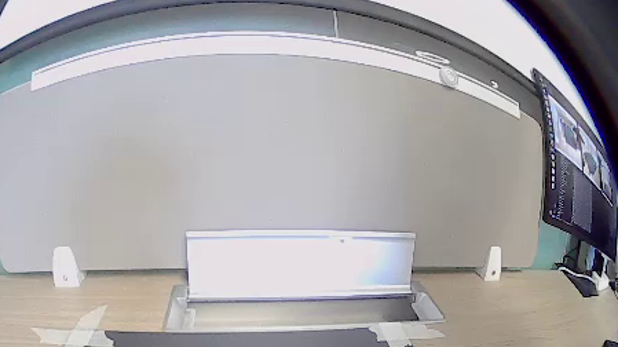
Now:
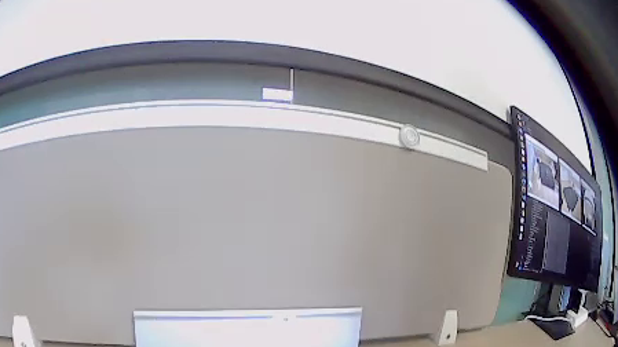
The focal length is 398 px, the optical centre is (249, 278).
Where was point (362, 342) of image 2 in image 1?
[414, 270]
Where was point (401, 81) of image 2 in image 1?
[437, 30]
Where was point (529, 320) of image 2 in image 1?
[562, 271]
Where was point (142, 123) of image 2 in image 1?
[192, 53]
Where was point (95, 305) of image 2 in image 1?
[145, 229]
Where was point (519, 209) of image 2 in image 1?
[549, 160]
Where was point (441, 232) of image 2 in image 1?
[484, 168]
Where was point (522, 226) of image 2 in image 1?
[553, 176]
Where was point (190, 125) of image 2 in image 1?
[241, 54]
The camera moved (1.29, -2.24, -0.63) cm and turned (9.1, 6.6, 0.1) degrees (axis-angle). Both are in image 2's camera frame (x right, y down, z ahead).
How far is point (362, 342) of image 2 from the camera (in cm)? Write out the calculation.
Match in image 1: (414, 270)
Lens distortion: too large to triangulate
Depth by eye ≈ 58.6 cm
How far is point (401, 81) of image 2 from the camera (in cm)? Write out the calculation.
Match in image 1: (437, 30)
Lens distortion: too large to triangulate
Depth by eye ≈ 46.2 cm
